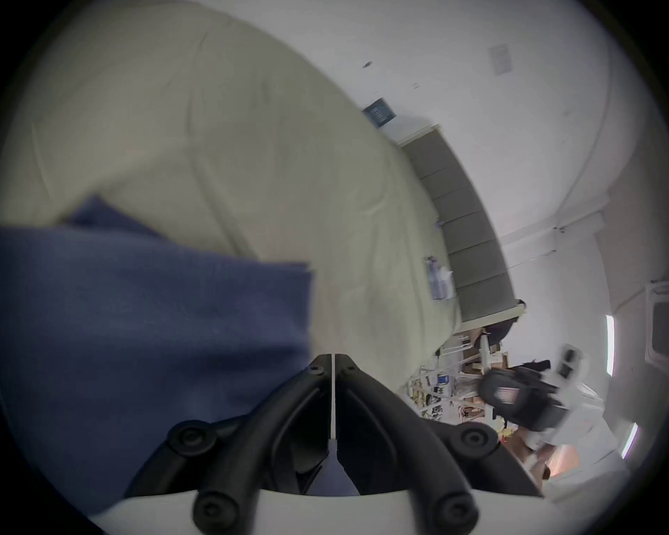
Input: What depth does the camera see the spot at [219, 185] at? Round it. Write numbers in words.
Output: Seventeen centimetres.
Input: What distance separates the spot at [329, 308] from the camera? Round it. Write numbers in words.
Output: Twenty-six centimetres.
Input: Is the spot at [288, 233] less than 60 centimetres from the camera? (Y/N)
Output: Y.
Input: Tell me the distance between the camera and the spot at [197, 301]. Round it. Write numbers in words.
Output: Twelve centimetres.
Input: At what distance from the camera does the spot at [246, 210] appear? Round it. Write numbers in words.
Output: Nineteen centimetres.
